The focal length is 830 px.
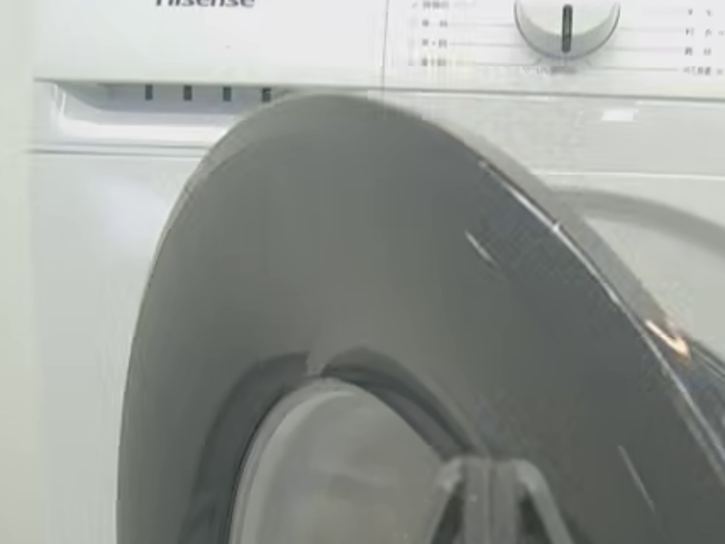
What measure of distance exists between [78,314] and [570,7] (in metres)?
0.315

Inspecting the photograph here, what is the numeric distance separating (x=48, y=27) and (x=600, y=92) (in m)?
0.307

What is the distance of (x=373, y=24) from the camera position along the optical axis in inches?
18.26

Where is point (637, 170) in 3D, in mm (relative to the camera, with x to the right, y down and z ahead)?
(146, -54, 434)

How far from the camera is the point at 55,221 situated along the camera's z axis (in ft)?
1.644

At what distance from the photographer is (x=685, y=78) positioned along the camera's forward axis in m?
0.432

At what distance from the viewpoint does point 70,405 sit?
48.9 centimetres

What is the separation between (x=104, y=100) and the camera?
497 mm

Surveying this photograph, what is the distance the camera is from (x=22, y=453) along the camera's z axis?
114.3cm

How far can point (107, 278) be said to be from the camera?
0.490m

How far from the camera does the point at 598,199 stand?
0.435 metres

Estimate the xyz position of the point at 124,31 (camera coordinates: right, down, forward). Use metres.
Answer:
(-0.128, -0.130, 0.495)

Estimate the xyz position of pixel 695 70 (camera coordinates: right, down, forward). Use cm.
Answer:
(17.4, -10.6, 43.1)

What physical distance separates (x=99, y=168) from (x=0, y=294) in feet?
2.365

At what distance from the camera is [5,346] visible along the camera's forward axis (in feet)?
3.737
